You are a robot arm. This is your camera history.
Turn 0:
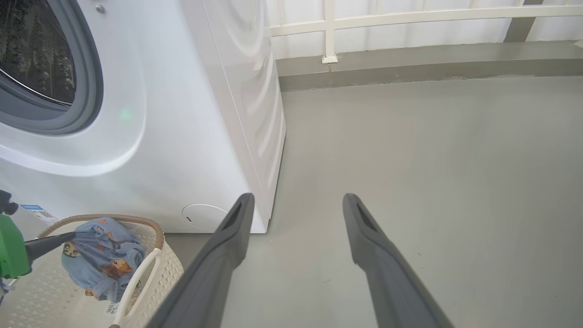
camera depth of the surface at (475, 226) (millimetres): 415
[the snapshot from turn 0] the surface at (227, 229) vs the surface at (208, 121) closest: surface at (227, 229)
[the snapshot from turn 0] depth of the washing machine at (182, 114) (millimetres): 266
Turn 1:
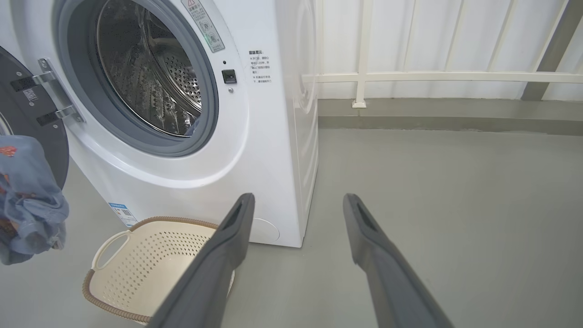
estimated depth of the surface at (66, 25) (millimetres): 351
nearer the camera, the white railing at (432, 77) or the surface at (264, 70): surface at (264, 70)
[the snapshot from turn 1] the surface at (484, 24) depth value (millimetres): 849
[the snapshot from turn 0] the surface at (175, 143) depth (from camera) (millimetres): 300
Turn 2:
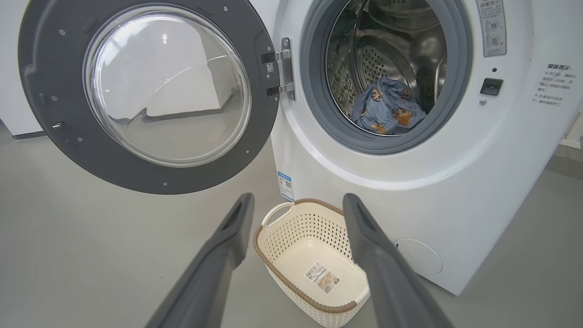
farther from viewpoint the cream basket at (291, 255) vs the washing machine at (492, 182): cream basket
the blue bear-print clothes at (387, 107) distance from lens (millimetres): 510
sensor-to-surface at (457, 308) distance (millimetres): 443
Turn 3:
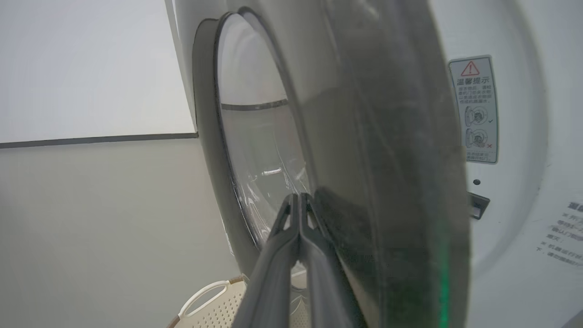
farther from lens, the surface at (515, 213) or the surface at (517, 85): surface at (515, 213)
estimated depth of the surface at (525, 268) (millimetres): 136
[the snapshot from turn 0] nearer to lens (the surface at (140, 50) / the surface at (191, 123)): surface at (140, 50)
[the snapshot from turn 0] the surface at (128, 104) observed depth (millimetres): 282
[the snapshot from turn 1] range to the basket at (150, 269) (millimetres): 567
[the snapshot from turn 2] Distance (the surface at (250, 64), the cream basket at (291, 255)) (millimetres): 482
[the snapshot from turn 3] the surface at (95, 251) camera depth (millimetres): 693
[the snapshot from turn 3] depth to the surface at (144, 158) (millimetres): 1284
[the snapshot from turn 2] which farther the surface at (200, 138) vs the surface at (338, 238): surface at (338, 238)
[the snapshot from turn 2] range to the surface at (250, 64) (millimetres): 455
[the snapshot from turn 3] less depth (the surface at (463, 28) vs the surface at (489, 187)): surface at (463, 28)
